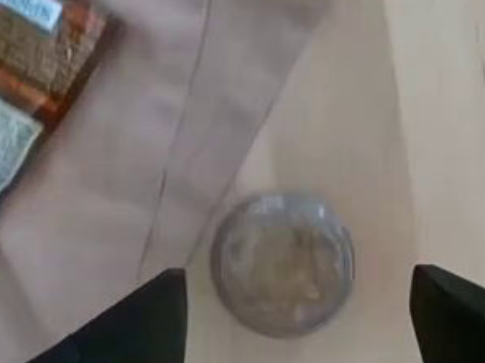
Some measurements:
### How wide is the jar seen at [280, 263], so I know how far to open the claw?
1.5in

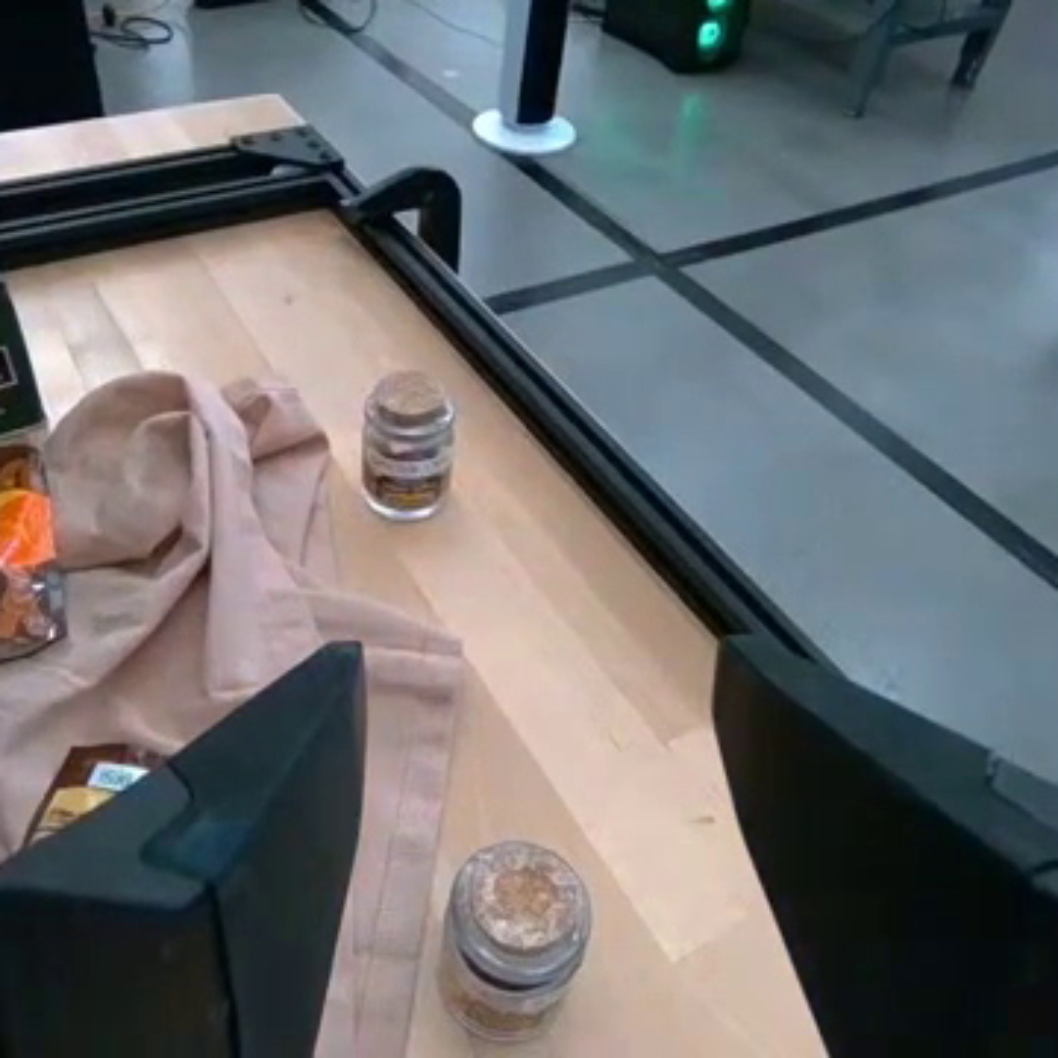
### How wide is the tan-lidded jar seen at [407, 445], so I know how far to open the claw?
1.6in

